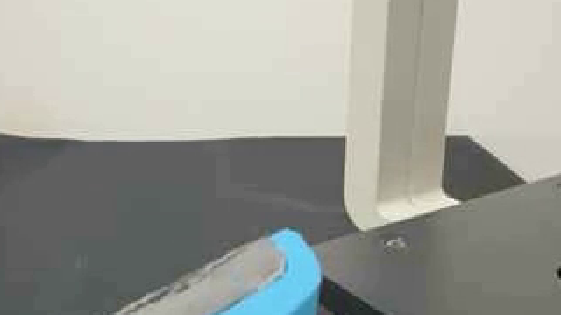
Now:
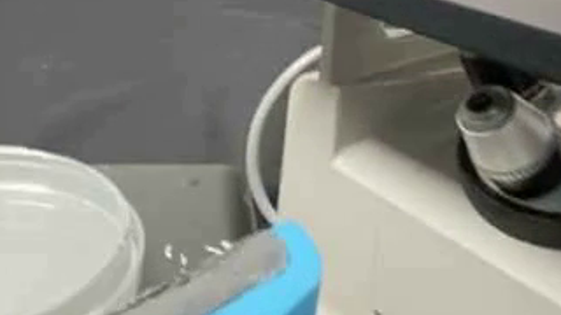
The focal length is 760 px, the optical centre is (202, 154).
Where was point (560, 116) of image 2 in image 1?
out of view
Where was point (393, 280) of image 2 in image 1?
out of view
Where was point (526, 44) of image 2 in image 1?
out of view
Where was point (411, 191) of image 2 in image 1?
out of view
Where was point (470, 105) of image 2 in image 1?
out of view
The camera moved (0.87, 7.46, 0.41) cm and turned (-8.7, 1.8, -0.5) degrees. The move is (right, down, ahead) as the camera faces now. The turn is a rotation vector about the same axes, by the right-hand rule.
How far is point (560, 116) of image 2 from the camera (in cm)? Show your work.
Match in image 1: out of view, so can't triangulate
Depth ≈ 25.5 cm
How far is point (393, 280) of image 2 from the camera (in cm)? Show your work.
Match in image 1: out of view, so can't triangulate
Depth ≈ 29.9 cm
